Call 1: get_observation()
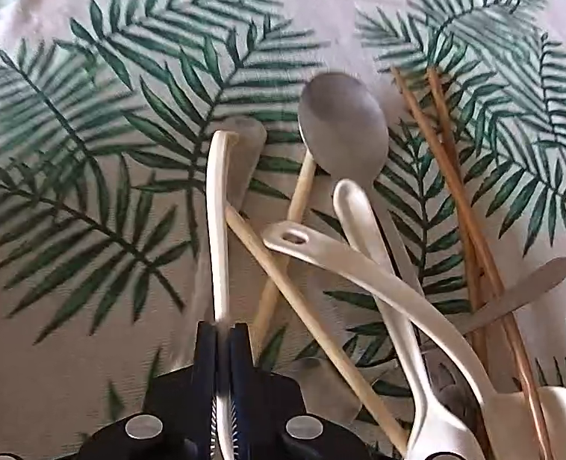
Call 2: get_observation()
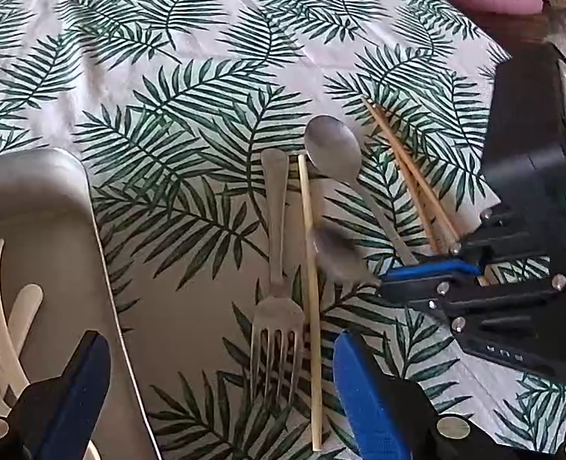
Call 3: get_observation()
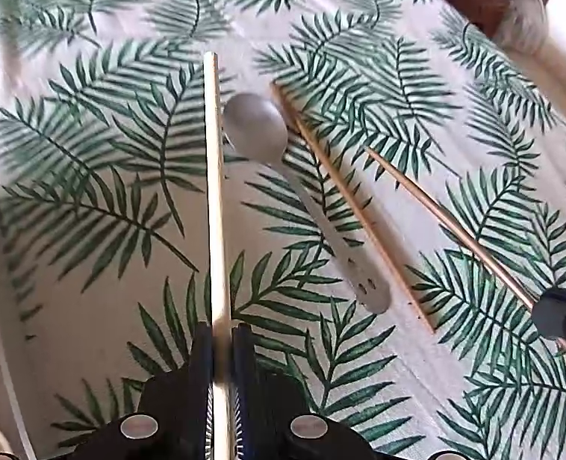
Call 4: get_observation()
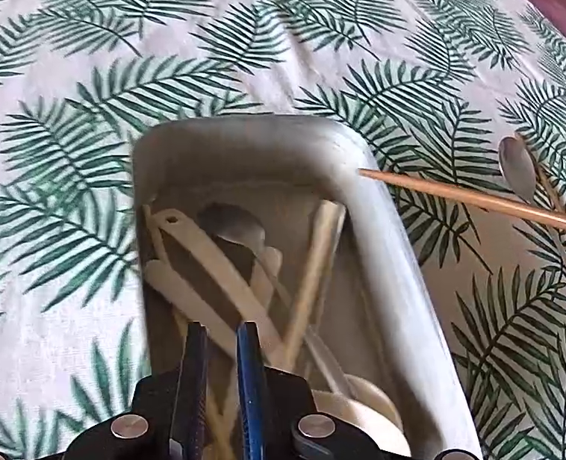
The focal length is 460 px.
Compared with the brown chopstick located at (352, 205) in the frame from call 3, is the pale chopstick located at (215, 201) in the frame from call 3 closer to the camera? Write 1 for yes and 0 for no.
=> 1
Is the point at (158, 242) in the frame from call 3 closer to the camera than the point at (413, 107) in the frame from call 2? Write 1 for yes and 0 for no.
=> 1
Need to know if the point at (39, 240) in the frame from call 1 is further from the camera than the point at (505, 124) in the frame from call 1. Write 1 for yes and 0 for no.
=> 0
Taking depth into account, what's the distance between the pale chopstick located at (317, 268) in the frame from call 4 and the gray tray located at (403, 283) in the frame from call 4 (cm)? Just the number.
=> 4.7
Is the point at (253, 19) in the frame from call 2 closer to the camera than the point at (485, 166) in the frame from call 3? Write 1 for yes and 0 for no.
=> 0
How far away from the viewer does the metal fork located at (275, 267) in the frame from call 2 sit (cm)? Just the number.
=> 26.7
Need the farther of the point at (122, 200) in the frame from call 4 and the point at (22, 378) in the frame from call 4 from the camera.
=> point at (122, 200) in the frame from call 4
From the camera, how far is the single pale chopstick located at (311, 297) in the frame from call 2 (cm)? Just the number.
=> 25.6
